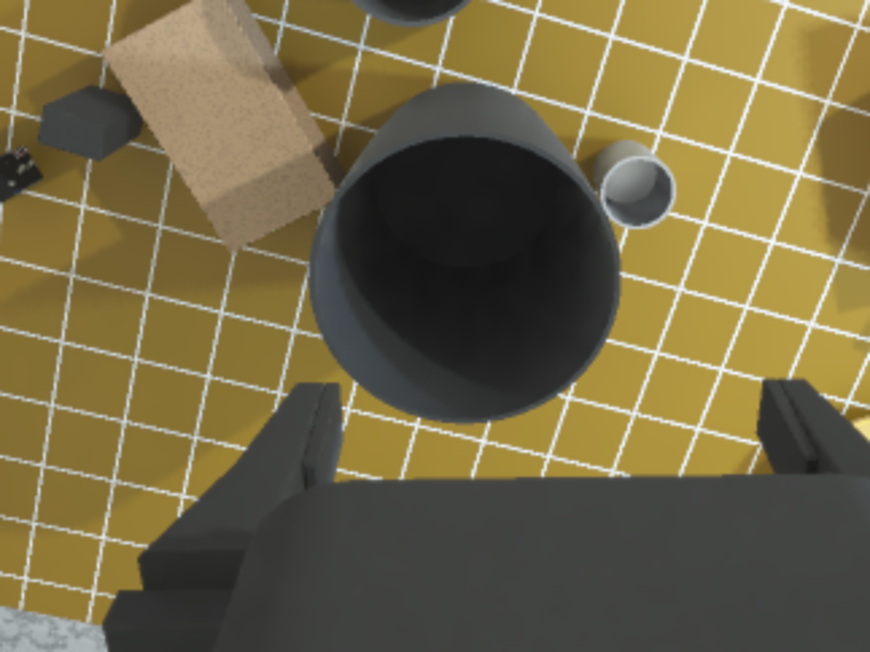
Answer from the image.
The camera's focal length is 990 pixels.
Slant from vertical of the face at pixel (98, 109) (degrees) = 1
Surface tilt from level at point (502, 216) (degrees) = 0
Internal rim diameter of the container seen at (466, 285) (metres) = 0.12
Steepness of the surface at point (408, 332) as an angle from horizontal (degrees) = 87
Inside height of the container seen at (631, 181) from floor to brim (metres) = 0.04
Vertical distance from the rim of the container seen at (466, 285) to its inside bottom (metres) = 0.17
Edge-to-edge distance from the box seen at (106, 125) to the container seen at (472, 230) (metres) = 0.12
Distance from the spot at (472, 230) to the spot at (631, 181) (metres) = 0.09
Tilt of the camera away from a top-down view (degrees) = 23
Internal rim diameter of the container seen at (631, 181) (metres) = 0.04
